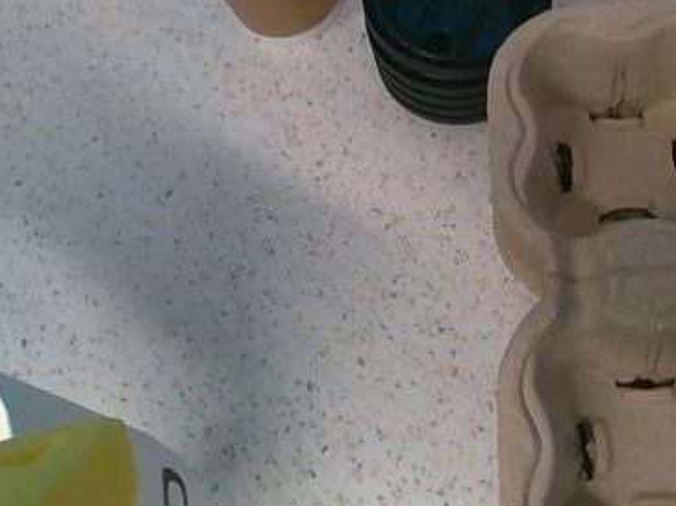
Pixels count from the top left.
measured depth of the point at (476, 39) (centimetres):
33.9
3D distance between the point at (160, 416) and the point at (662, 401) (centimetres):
22.9
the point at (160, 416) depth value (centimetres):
36.4
